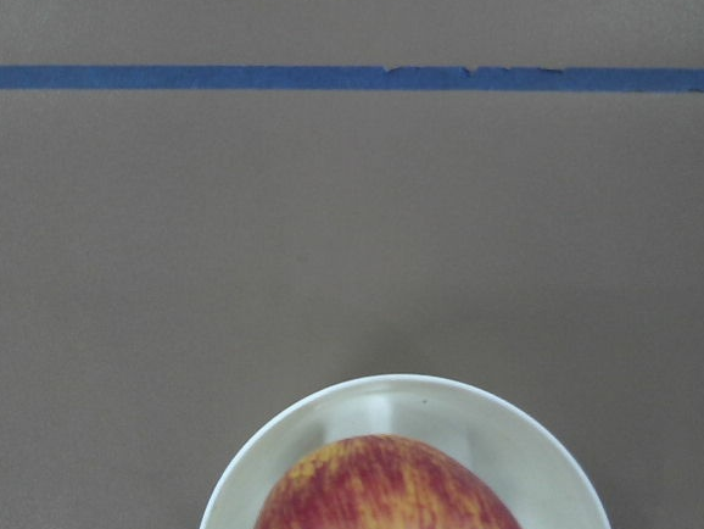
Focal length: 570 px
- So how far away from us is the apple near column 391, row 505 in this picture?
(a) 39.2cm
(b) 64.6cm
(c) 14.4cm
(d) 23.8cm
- c
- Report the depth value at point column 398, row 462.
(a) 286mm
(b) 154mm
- b
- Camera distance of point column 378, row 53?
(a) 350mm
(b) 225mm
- b
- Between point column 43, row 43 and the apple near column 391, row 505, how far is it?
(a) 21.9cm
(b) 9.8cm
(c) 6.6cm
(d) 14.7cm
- a
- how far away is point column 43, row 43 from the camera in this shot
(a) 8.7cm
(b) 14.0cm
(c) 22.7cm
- c
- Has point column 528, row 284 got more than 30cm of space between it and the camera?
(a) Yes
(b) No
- b
